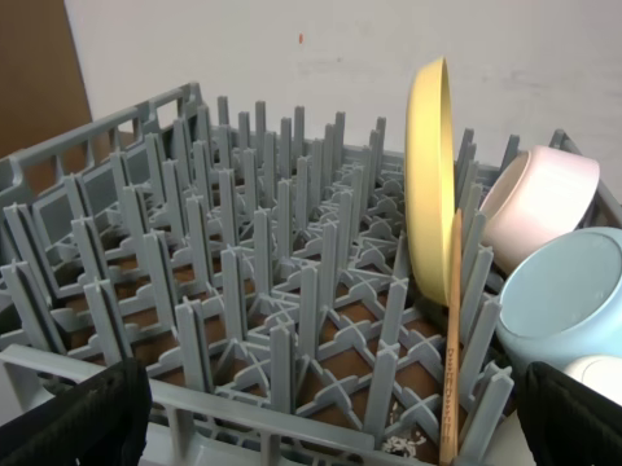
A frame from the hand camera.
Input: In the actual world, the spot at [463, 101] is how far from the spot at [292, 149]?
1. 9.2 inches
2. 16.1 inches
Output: 1
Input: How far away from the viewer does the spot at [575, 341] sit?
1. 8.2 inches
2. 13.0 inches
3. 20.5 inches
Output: 1
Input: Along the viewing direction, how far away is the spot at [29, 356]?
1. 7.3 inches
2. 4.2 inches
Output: 1
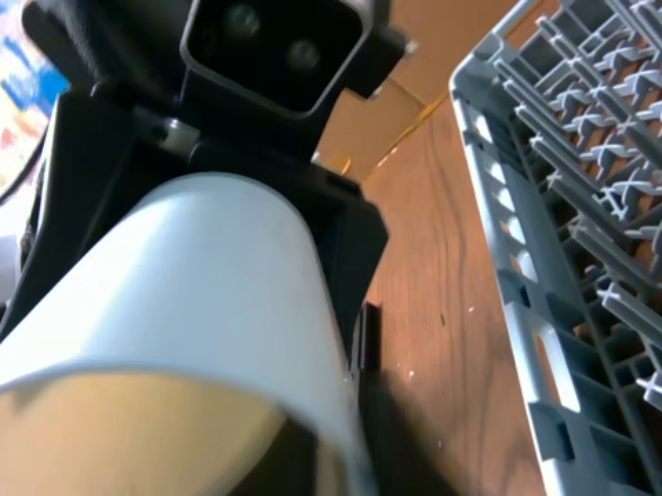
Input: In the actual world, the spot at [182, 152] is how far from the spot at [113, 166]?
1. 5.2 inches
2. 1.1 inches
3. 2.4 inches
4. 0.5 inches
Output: 2
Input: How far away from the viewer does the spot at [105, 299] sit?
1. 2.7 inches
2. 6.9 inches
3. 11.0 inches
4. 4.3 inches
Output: 1
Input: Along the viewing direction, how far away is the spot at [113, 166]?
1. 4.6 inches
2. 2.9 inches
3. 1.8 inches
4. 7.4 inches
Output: 1
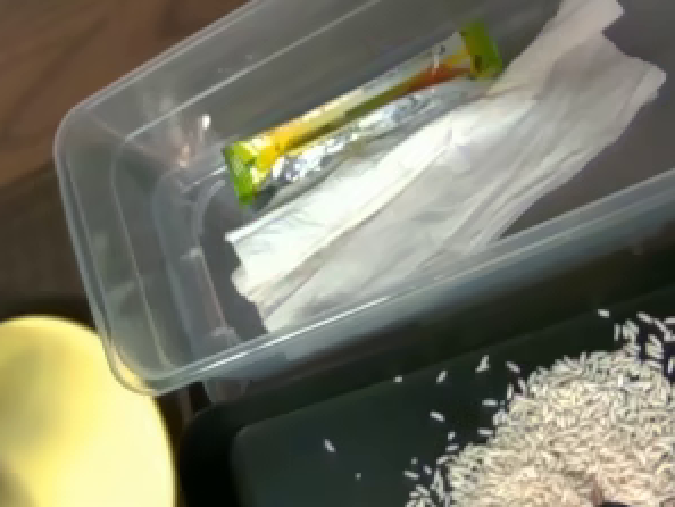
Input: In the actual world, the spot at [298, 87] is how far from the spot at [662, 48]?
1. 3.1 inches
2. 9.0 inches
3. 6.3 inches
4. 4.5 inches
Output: 3
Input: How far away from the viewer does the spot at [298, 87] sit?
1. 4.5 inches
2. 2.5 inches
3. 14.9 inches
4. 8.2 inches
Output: 3
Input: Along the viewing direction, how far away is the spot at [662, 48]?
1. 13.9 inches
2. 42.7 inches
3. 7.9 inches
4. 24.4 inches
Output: 1
